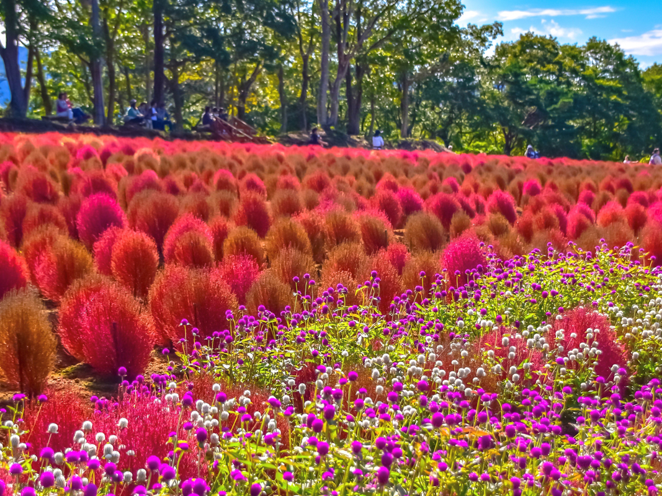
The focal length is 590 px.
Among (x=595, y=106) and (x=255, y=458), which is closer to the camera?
(x=255, y=458)

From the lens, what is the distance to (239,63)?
3319cm

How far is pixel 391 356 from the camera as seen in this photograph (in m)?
2.87

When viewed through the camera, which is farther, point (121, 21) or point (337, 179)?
point (121, 21)

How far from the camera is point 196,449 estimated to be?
192 centimetres

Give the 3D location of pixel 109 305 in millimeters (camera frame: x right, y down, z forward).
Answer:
(-1165, 302, 3088)

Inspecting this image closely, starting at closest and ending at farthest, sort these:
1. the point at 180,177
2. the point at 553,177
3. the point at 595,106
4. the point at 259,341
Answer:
the point at 259,341 → the point at 180,177 → the point at 553,177 → the point at 595,106

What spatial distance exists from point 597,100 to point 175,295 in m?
44.5

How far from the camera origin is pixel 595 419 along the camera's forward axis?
2.23 meters

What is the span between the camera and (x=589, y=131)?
45.1 m

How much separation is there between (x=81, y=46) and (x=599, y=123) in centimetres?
3803

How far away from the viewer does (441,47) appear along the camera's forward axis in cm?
3125

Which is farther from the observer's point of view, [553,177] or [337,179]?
[553,177]

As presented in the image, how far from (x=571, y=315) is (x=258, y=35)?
28767mm

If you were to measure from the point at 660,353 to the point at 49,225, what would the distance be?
4401 millimetres

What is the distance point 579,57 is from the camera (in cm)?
4698

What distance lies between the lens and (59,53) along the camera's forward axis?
35.0m

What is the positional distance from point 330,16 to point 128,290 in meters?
27.0

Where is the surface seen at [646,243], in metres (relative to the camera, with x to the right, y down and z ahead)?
(2.98, -0.04, 5.61)

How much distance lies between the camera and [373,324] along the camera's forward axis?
302 centimetres

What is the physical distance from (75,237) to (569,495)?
4798mm

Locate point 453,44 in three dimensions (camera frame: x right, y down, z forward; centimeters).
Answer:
(632, -1049, 3048)

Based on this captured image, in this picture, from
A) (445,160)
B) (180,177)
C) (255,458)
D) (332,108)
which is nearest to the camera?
(255,458)
